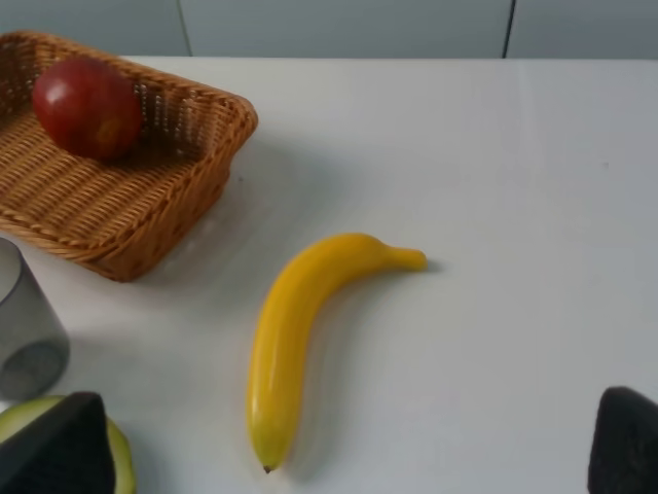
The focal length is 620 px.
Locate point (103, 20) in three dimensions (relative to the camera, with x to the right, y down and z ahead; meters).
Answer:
(-0.278, -0.279, 0.773)

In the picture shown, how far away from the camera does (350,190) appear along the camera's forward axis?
535 millimetres

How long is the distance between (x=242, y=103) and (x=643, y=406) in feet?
1.493

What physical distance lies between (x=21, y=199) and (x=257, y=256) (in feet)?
0.687

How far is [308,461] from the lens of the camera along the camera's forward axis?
37.9 cm

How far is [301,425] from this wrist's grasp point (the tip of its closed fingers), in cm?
28.6

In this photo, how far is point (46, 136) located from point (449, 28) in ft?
1.466

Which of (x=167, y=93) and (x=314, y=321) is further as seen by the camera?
(x=167, y=93)

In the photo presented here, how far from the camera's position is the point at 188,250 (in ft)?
1.604

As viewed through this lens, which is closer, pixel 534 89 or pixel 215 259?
pixel 215 259

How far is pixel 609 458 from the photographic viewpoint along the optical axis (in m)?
0.120

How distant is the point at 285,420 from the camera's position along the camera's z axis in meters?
0.361

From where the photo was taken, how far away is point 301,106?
0.614 metres

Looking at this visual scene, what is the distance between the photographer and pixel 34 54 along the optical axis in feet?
1.961

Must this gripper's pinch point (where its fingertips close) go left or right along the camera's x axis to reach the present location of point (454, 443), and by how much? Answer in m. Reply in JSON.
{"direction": "right", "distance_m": 0.074}

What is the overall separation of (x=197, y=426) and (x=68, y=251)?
14.1 cm

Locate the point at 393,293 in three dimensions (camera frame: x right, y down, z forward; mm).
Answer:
(46, 33, 461)

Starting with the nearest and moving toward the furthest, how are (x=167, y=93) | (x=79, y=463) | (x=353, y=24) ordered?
1. (x=79, y=463)
2. (x=167, y=93)
3. (x=353, y=24)

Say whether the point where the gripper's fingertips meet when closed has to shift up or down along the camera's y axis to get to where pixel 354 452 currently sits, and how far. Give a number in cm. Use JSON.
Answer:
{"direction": "down", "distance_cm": 9.4}

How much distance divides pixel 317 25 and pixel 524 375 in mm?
494

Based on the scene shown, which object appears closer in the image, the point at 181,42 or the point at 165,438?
the point at 165,438

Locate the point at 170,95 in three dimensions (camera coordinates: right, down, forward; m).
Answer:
(-0.140, -0.133, 0.548)

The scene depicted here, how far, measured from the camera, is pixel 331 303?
17.87 inches

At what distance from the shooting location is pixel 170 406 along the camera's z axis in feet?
1.322

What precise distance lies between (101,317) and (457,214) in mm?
286

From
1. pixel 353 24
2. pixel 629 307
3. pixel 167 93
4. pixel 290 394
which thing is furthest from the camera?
pixel 353 24

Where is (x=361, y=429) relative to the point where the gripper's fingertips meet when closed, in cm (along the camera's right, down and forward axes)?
(1.6, 8.3, 27.2)
